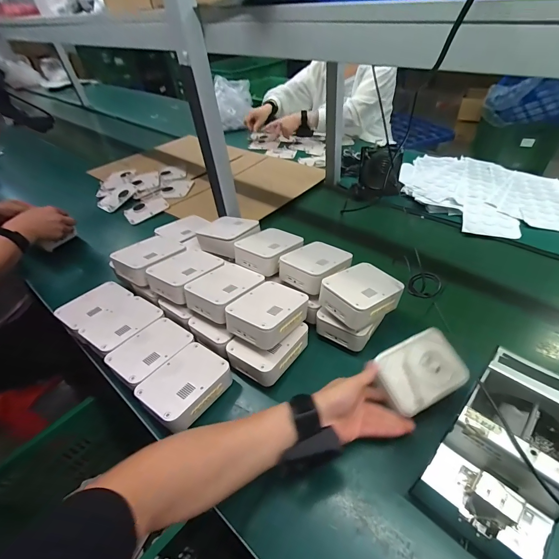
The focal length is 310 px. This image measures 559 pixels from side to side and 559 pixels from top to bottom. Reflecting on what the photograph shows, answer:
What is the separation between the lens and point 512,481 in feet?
0.99

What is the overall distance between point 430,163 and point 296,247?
2.485ft

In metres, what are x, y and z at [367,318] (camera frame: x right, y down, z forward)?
(0.148, 0.066, 0.493)

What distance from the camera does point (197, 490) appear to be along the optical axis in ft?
1.11

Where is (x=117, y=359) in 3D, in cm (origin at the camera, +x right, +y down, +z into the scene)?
(-27.8, 14.3, 55.1)

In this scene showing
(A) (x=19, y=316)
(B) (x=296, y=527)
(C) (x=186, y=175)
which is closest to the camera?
(B) (x=296, y=527)

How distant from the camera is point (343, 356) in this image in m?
0.64

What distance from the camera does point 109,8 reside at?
77.5 cm

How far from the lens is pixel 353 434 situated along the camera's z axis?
403mm

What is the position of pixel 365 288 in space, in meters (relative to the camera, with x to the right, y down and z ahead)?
(0.148, 0.017, 0.509)

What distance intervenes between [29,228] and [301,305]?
2.274 ft

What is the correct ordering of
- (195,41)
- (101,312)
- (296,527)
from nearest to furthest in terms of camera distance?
(296,527), (195,41), (101,312)

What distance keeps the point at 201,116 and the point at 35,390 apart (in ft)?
3.00

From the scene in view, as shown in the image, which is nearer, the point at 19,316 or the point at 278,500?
the point at 278,500

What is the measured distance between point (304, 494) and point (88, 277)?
805 mm

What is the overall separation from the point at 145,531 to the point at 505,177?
1262 mm

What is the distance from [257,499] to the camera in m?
0.42

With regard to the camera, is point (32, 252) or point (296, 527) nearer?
point (296, 527)

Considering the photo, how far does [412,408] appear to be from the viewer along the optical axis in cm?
41.3

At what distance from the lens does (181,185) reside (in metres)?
1.12

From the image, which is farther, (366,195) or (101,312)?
(366,195)

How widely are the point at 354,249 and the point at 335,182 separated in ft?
0.96

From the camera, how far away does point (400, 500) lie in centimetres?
37.6
